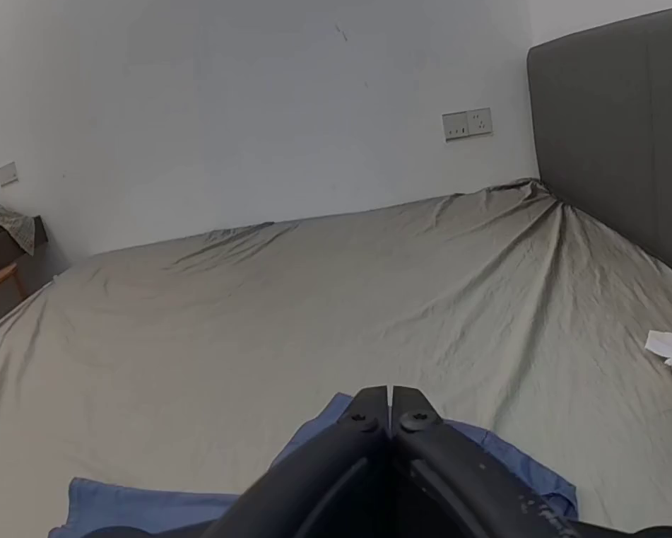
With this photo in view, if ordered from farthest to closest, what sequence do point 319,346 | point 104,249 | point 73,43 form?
point 104,249, point 73,43, point 319,346

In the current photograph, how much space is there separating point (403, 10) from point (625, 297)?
3.782 feet

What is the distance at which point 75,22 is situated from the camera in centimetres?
129.9

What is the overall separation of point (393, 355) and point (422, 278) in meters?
0.272

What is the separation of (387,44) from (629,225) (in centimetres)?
98.0

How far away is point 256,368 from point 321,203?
910 mm

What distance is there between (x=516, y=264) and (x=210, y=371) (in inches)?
25.94

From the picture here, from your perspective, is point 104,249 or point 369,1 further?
point 104,249

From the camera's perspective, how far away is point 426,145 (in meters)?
1.358

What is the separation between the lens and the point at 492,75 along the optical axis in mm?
1221

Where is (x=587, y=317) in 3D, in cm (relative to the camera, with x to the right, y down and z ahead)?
(41.7, 9.3, 58.4)

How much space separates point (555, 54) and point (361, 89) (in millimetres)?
669

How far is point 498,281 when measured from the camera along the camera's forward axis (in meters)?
0.776

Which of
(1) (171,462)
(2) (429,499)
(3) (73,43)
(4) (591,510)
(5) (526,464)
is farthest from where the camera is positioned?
(3) (73,43)

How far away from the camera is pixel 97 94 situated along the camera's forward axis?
1.418 meters

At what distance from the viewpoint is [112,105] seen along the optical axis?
143.2 cm

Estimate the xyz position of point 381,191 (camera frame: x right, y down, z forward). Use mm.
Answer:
(167, -285, 1446)

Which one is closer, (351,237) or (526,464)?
(526,464)

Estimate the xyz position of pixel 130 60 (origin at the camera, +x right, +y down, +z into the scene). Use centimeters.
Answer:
(-86.2, -79.5, 134.9)

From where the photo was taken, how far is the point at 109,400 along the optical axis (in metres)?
0.670

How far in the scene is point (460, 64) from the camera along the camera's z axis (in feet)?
4.013

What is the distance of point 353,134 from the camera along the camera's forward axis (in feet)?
4.511

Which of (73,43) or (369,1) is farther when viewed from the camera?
(73,43)
